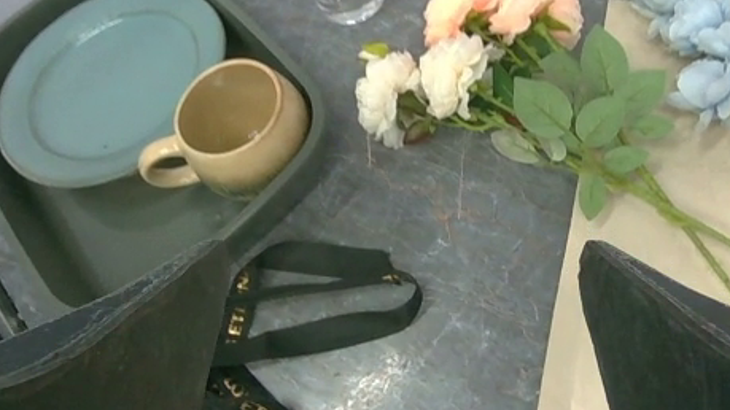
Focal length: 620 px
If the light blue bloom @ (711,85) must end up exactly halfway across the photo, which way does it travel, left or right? left
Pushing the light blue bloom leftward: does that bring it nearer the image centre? yes
